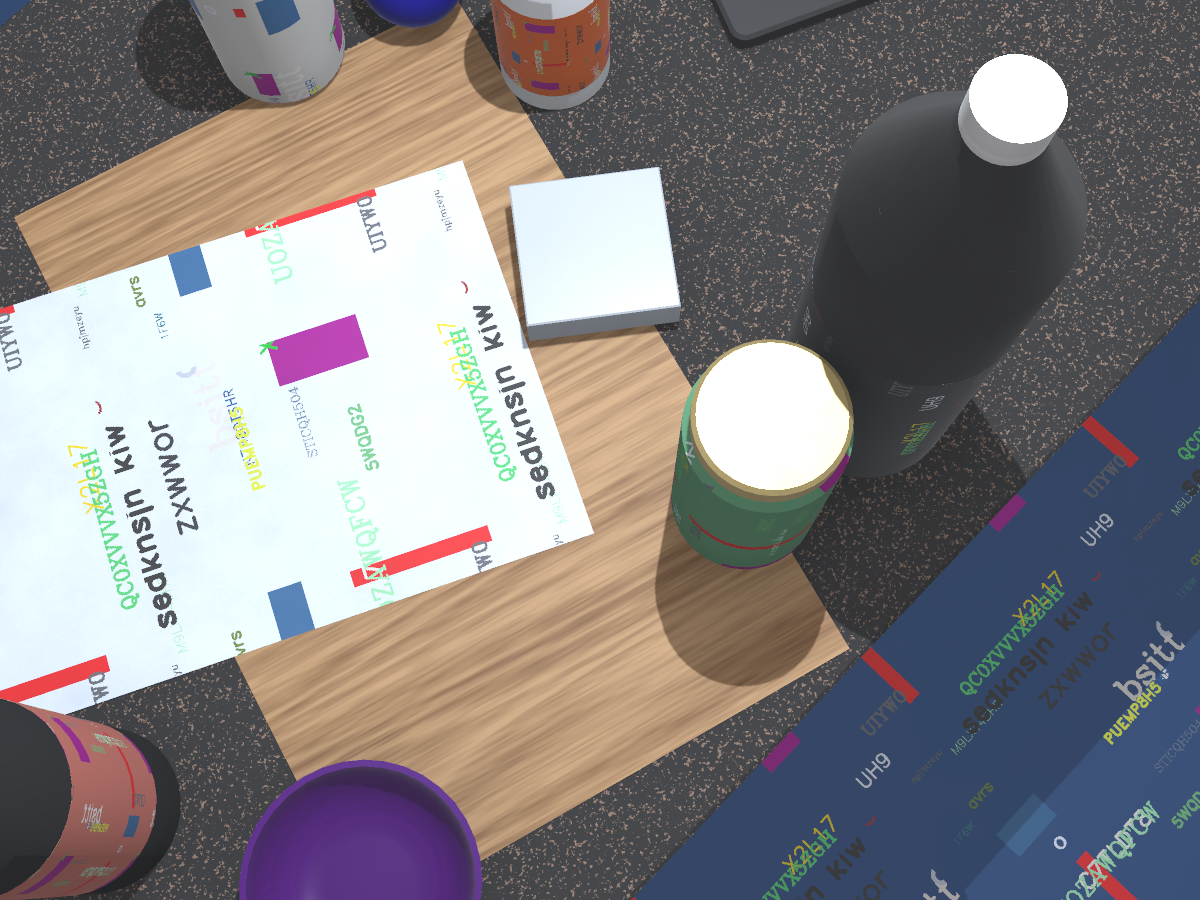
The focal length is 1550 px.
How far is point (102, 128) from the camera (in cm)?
81.5
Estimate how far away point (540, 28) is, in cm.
73.5
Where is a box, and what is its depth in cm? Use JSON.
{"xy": [594, 253], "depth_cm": 76.8}
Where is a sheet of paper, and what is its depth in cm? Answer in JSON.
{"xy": [265, 442], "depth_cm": 77.0}
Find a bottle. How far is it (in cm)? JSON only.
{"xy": [941, 253], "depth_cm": 52.0}
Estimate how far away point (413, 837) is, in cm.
71.7
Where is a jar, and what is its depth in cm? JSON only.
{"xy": [759, 452], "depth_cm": 60.8}
